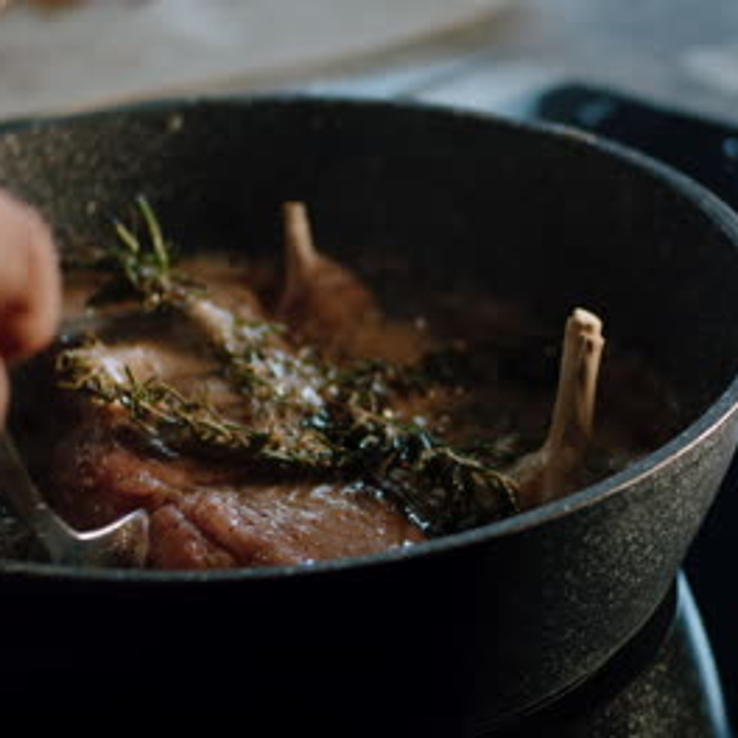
Query: The thyme sprig near 308,429 less wide than 0.05 metres?
(A) Yes
(B) No
Result: (A) Yes
Query: What's the depth to the metal spoon near 62,535?
(A) 0.264 metres
(B) 0.544 metres
Result: (B) 0.544 metres
Query: Camera-to-thyme sprig near 308,429 range?
(A) 0.321 metres
(B) 0.574 metres
(C) 0.179 metres
(D) 1.026 metres
Result: (B) 0.574 metres
Query: Give an estimate of the distance between the thyme sprig near 308,429 and the metal spoon near 62,535.
(A) 0.075 metres
(B) 0.052 metres
Result: (A) 0.075 metres
